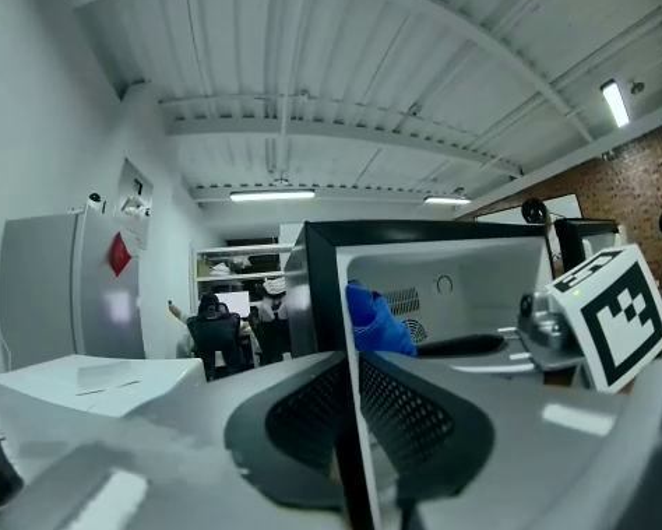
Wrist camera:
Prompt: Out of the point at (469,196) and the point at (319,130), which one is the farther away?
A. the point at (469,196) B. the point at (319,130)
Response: A.

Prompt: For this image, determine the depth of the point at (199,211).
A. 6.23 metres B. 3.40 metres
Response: B.

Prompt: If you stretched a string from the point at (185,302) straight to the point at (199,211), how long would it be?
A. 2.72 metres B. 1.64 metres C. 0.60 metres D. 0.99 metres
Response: B.

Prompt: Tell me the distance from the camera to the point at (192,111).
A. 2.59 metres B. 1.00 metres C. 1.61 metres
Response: C.

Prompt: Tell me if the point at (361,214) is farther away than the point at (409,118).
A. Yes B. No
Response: A.

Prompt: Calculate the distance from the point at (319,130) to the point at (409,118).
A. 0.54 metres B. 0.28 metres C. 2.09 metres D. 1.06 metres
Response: D.

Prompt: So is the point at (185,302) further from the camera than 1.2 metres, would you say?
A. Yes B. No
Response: A.

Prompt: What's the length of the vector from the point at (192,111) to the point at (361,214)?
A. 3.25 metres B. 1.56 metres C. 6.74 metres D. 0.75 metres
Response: A.

